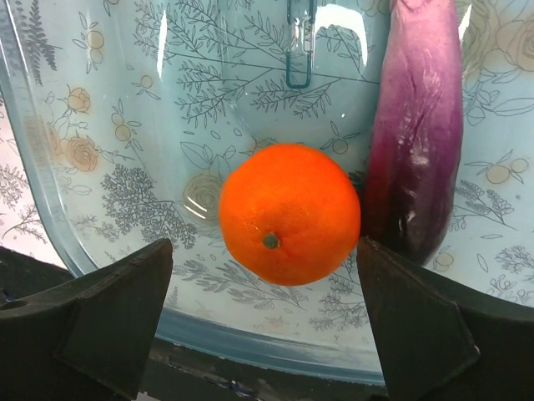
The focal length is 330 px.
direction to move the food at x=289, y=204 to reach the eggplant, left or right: right
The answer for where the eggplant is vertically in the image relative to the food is up.
